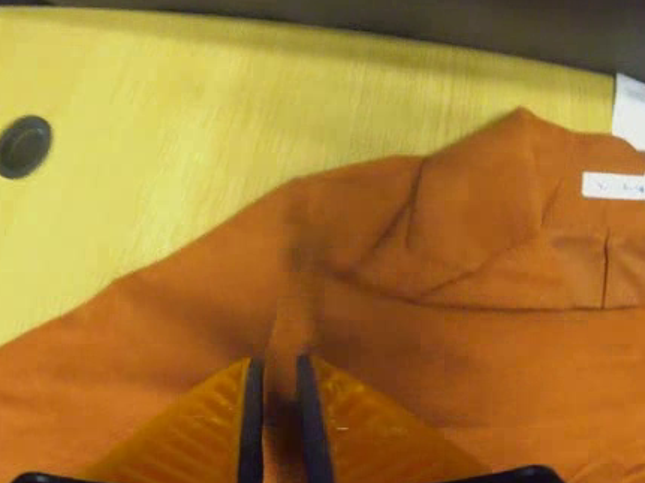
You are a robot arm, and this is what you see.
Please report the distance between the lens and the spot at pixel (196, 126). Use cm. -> That's 31.4 cm.
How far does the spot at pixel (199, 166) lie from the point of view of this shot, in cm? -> About 30.9 cm from the camera.
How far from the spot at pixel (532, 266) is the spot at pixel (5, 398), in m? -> Just about 0.363 m.
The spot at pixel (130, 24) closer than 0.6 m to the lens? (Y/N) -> Y
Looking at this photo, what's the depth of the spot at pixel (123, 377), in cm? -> Looks like 27.4 cm.
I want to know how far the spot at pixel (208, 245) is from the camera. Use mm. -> 289 mm.
